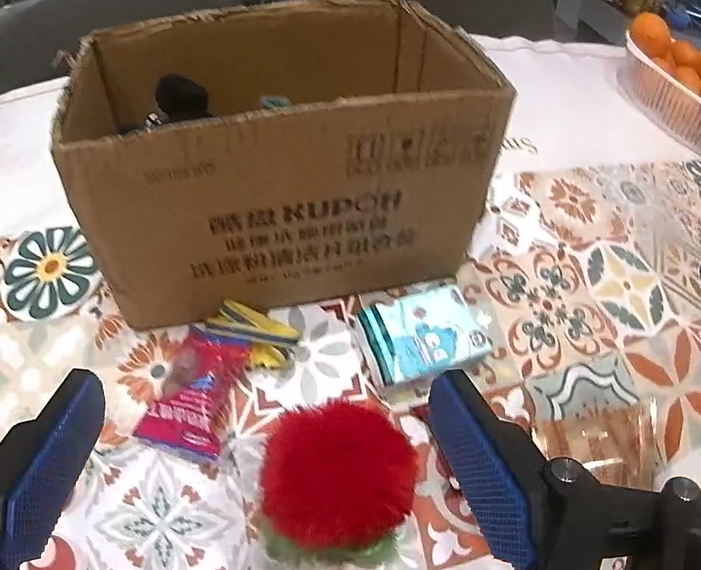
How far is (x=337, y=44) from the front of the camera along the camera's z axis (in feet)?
1.011

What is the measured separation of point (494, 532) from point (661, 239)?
1.373 ft

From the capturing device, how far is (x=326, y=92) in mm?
337

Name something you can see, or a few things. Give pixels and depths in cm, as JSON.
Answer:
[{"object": "teal tissue pack", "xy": [424, 340], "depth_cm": 27.2}, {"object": "open cardboard box", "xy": [279, 157], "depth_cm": 20.3}, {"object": "red-pink packet", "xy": [190, 395], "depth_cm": 23.6}]

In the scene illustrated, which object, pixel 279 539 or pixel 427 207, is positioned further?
pixel 427 207

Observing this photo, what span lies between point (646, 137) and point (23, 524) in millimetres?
656

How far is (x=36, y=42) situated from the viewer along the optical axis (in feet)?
1.488

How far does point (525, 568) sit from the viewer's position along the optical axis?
65 mm

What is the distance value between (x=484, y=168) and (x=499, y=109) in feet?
0.125

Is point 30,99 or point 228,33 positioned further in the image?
point 30,99

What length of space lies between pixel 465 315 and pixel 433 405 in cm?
17.5

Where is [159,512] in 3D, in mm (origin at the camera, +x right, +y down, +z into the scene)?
(-99, 129, 222)

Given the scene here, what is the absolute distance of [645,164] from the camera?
45.2 cm

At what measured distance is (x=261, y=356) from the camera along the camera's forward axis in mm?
272

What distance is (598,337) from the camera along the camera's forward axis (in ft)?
1.030

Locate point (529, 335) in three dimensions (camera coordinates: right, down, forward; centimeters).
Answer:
(12.7, 3.6, 31.1)

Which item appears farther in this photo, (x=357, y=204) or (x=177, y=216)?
(x=357, y=204)

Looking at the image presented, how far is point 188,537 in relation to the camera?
216 millimetres
